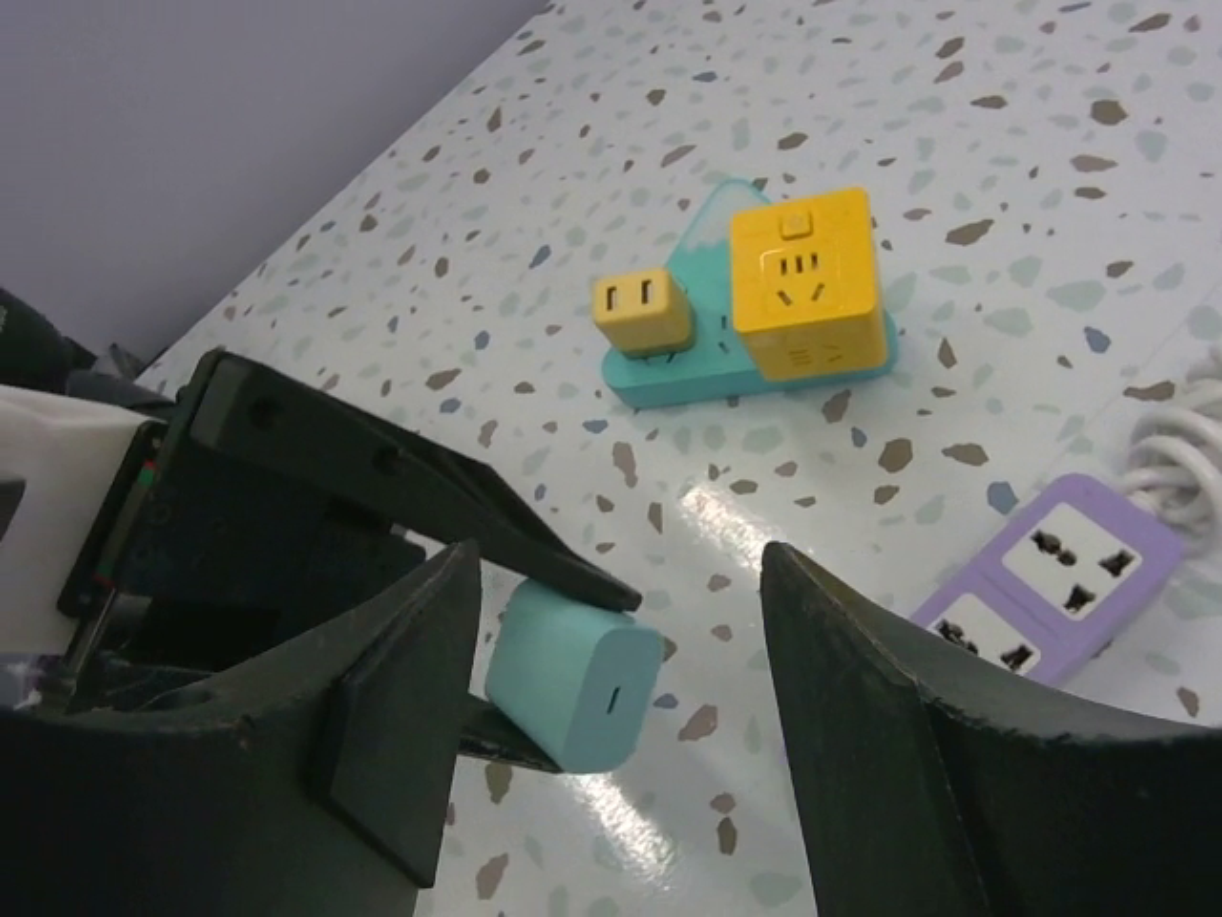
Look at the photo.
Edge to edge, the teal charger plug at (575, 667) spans 46 millimeters.
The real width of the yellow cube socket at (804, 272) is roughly 57 millimeters.
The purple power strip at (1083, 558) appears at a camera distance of 269 millimeters.
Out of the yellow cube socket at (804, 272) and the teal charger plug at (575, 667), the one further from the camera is the yellow cube socket.
